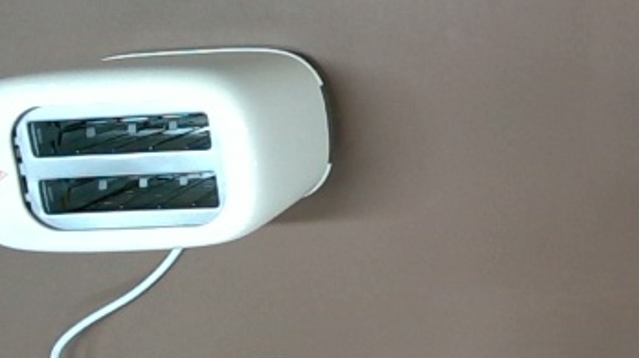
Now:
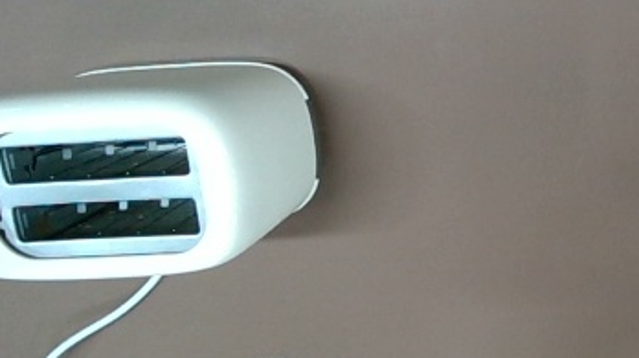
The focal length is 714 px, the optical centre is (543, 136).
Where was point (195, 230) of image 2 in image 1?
[215, 204]
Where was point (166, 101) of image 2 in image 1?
[190, 79]
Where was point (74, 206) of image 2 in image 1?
[96, 182]
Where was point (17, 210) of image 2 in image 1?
[43, 183]
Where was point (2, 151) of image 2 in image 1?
[31, 125]
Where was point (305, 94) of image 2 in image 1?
[320, 80]
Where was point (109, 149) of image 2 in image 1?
[131, 128]
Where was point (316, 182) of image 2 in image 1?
[329, 166]
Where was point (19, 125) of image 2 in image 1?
[48, 100]
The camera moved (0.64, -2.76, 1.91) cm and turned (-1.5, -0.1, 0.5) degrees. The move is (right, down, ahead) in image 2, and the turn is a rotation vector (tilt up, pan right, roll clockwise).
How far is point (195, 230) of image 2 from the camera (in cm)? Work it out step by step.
In image 1: (215, 204)
Lens distortion: small
Without the rotation = (215, 204) rotated by (1.5, 0.1, -0.5) degrees = (218, 188)
Shift in y = 188 - 230 = -42 px
Pixels from centre = 188 - 136 = 52 px
Depth = (focal length * move down - pixels from centre * move ahead) / shift = (714 * (-2.76) - 52 * 1.91) / (-42) = (-1970.64 - 99.32) / (-42) = -2069.96 / (-42) = 49.3 cm
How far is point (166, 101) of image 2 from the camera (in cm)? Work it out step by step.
In image 1: (190, 79)
Lens distortion: small
Without the rotation = (190, 79) rotated by (1.5, 0.1, -0.5) degrees = (190, 63)
Shift in y = 63 - 101 = -38 px
Pixels from centre = 63 - 136 = -73 px
Depth = (focal length * move down - pixels from centre * move ahead) / shift = (714 * (-2.76) - (-73) * 1.91) / (-38) = (-1970.64 - (-139.43)) / (-38) = -1831.21 / (-38) = 48.2 cm
